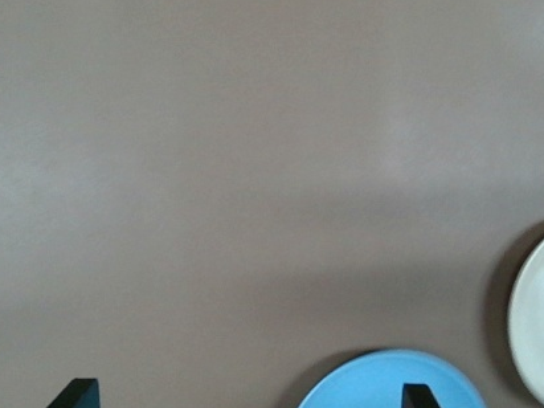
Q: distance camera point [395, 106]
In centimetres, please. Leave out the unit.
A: 46.9
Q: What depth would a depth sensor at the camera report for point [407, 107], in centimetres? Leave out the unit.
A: 47.1
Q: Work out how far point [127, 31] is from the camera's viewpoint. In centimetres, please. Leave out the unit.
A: 43.7
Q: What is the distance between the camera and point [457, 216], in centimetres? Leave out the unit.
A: 47.9
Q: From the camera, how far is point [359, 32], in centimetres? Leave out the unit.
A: 46.4
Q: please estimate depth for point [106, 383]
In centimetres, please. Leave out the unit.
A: 44.0
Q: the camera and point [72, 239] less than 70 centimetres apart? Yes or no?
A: Yes
